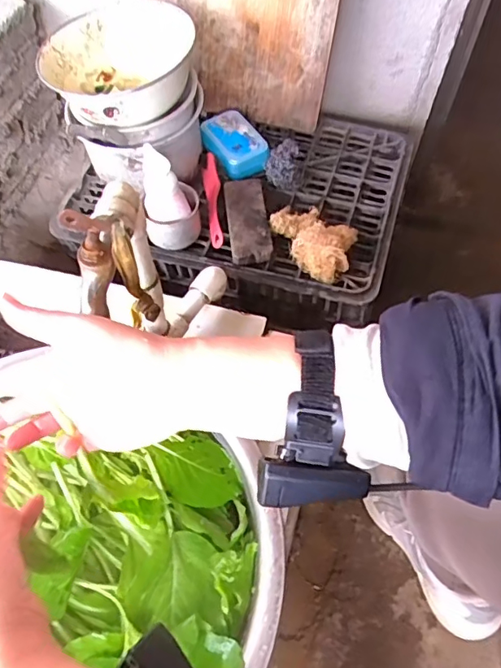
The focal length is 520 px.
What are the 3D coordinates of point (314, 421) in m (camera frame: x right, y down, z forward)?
(0.037, 0.051, 0.303)

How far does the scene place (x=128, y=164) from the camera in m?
0.707

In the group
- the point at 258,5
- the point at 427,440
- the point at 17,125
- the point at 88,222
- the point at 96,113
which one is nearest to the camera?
the point at 427,440

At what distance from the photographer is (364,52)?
35.21 inches

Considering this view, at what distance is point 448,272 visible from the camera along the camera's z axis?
1.138 metres

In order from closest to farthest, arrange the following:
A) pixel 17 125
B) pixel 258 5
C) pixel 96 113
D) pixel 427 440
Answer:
pixel 427 440 < pixel 96 113 < pixel 258 5 < pixel 17 125

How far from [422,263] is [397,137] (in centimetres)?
36.1

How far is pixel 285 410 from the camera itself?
317mm

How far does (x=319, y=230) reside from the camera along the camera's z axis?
69.5cm

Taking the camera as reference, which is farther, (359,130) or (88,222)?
(359,130)

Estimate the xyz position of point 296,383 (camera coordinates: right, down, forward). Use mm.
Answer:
(27, 29, 310)

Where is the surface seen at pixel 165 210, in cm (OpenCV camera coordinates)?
(-11.4, -16.6, 69.6)

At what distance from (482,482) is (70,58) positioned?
2.368 feet

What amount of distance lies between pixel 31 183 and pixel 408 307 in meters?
0.969

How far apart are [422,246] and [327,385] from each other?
3.086 ft

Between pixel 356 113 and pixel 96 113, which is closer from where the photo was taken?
pixel 96 113

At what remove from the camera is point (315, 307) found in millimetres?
729

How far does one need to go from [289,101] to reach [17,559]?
0.767 m

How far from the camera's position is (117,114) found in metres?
0.642

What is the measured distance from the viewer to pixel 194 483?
47.4 centimetres

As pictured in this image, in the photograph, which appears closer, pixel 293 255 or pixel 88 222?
pixel 88 222

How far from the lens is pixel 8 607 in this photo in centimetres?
26.9

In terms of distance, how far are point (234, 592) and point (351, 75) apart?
0.857m
